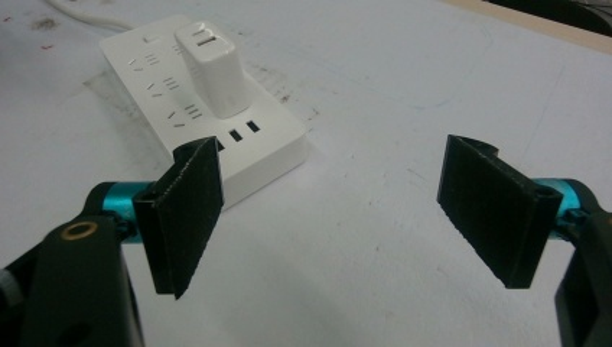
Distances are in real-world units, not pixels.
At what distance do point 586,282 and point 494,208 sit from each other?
2.7cm

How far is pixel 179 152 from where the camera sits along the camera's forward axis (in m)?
0.098

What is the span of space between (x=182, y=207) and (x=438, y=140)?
219 mm

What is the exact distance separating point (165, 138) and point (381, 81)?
19.6cm

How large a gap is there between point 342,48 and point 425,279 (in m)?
0.241

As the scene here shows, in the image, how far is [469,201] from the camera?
0.314ft

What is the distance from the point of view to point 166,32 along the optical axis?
0.297m

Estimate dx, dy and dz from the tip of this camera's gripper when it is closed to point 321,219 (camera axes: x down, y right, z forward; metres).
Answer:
(0.022, 0.002, 0.099)

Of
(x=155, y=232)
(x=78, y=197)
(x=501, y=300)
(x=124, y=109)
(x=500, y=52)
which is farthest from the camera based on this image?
(x=500, y=52)

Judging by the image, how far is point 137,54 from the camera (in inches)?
10.92

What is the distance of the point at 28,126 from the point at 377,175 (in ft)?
0.969

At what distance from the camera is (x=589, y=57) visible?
0.998 feet

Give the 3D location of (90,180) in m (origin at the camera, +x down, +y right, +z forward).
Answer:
(0.004, -0.159, 0.231)

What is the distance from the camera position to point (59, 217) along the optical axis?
0.213m

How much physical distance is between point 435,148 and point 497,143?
50mm

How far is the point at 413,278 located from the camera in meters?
0.187

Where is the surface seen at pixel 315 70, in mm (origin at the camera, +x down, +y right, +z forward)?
(-102, 10, 306)

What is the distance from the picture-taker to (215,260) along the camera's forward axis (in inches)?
7.71

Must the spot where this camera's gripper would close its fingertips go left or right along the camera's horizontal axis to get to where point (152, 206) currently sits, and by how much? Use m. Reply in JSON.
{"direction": "left", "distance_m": 0.044}

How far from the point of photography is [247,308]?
17.9cm

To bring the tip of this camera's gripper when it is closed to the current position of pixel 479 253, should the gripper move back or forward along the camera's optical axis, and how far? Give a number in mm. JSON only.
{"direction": "back", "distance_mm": 20}

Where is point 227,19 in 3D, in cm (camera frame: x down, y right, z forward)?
(-18.2, -9.1, 36.7)

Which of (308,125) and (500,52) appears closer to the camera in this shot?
(308,125)

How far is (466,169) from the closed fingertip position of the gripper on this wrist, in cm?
4.5

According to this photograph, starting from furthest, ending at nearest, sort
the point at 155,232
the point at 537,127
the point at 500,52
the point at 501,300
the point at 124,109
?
the point at 500,52, the point at 124,109, the point at 537,127, the point at 501,300, the point at 155,232

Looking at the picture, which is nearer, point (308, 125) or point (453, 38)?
point (308, 125)

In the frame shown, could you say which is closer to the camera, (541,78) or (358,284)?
(358,284)
